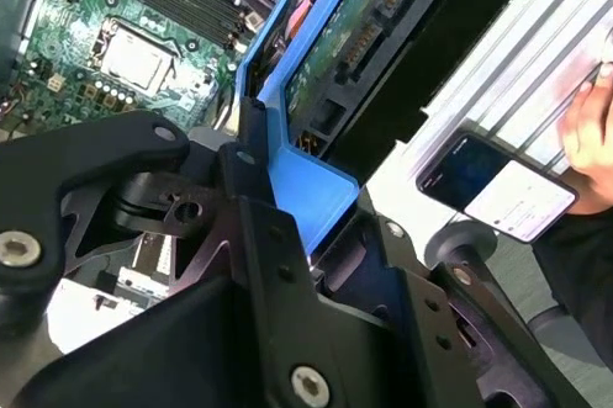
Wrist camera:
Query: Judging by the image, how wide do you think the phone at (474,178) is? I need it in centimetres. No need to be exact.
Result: Somewhere near 8 centimetres.
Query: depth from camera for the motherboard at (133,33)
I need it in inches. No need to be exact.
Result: Its depth is about 16 inches.
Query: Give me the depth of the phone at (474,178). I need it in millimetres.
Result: It's roughly 491 millimetres from the lens.
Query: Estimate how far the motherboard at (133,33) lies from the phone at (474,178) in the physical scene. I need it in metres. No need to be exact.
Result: It's about 0.35 metres.
